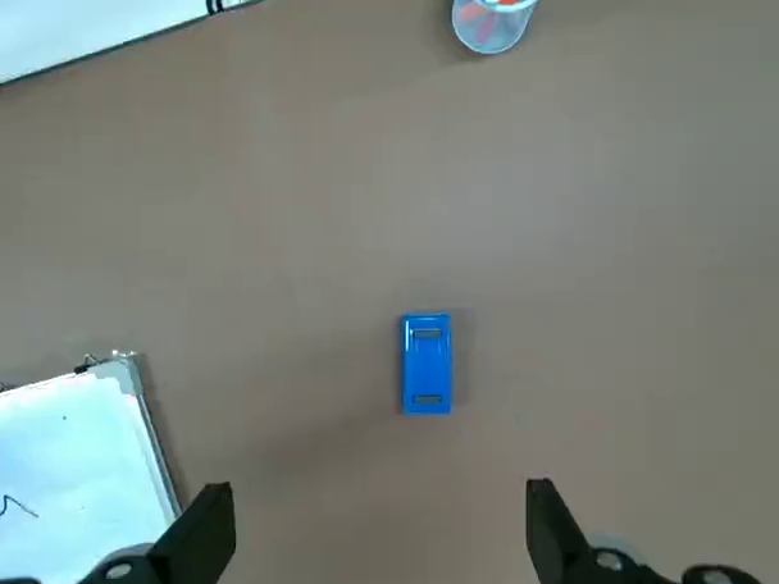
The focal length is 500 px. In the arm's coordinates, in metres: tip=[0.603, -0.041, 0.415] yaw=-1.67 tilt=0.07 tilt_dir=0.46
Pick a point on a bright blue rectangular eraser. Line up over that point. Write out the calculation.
Bright blue rectangular eraser: at (426, 332)
Going straight down, the gripper lands at: (417, 340)
Error right in the image ≈ 0.009 m
Error up in the image ≈ 0.009 m
Image right, in the arm's axes = (cos(yaw), sin(yaw)) = (cos(-1.67), sin(-1.67)) = (-0.099, -0.995)
Image up, in the arm's axes = (-sin(yaw), cos(yaw)) = (0.995, -0.099)
Move = error right × image right + error up × image up = 0.009 × (-0.099, -0.995) + 0.009 × (0.995, -0.099) = (0.008, -0.010) m
New position = tip + move = (0.603, -0.041) + (0.008, -0.010) = (0.611, -0.051) m
Length of the move = √(0.008² + (-0.010)²) = 0.013 m
Lined up before the move (within 0.02 m)? 0.013 < 0.02, so yes
